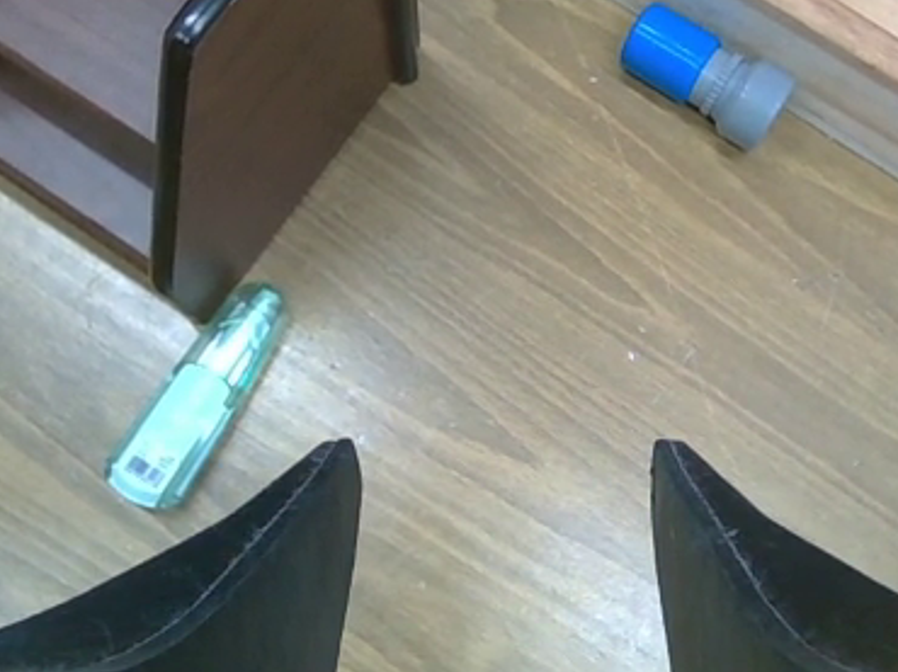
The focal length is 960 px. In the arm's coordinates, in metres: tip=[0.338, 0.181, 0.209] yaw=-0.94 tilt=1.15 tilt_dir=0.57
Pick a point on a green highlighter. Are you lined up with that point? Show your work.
Green highlighter: at (195, 401)
Where the gripper would land if it went straight down: (459, 543)
Gap right in the picture ≈ -0.090 m
Gap up in the picture ≈ 0.046 m
Picture right, in the arm's axes = (cos(yaw), sin(yaw)) = (cos(-0.94), sin(-0.94)) = (0.590, -0.808)
Picture up, in the arm's axes = (-sin(yaw), cos(yaw)) = (0.808, 0.590)
Move = gap right * picture right + gap up * picture up = -0.090 * (0.590, -0.808) + 0.046 * (0.808, 0.590) = (-0.016, 0.100) m
New position = tip + move = (0.338, 0.181) + (-0.016, 0.100) = (0.322, 0.281) m
Length of the move = sqrt((-0.016)^2 + 0.100^2) = 0.101 m
Lined up (within 0.02 m)? 0.101 >= 0.02, so no
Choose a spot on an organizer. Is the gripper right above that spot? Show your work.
Organizer: at (280, 18)
Where the gripper would land if it went straight down: (459, 543)
Gap right in the picture ≈ -0.053 m
Gap up in the picture ≈ 0.131 m
Picture right, in the arm's axes = (cos(yaw), sin(yaw)) = (cos(-0.94), sin(-0.94)) = (0.590, -0.808)
Picture up, in the arm's axes = (-sin(yaw), cos(yaw)) = (0.808, 0.590)
Move = gap right * picture right + gap up * picture up = -0.053 * (0.590, -0.808) + 0.131 * (0.808, 0.590) = (0.075, 0.120) m
New position = tip + move = (0.338, 0.181) + (0.075, 0.120) = (0.413, 0.301) m
Length of the move = sqrt(0.075^2 + 0.120^2) = 0.142 m
Lined up (within 0.02 m)? 0.142 >= 0.02, so no
